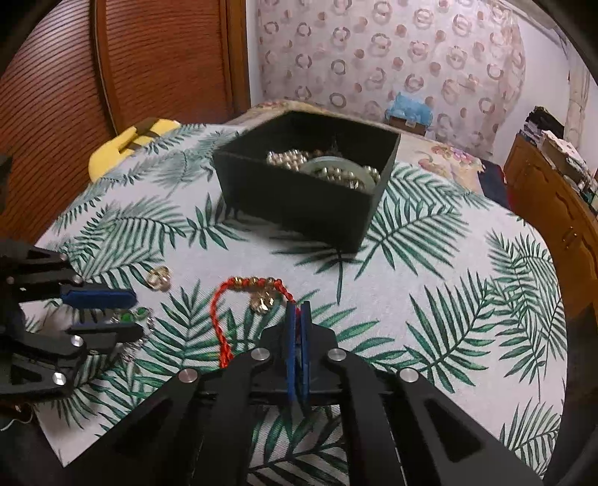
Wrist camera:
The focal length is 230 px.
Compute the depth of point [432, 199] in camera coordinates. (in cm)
About 21.4 centimetres.
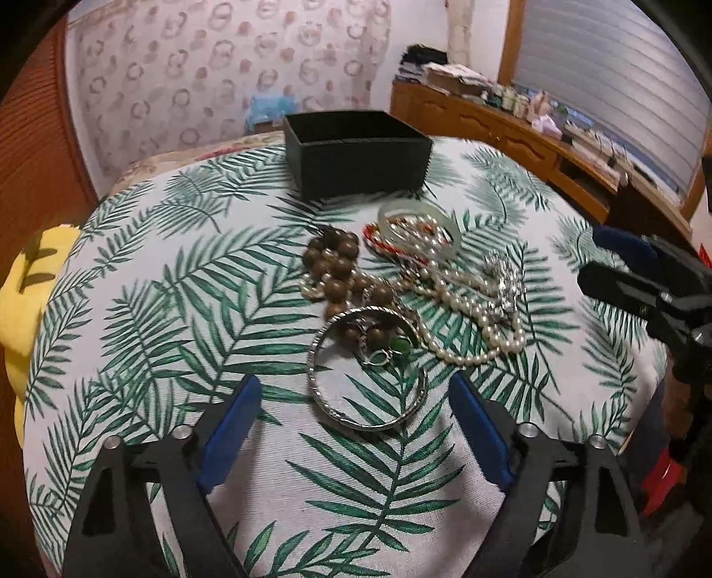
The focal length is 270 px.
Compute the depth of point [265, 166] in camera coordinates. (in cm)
About 28.6 centimetres.
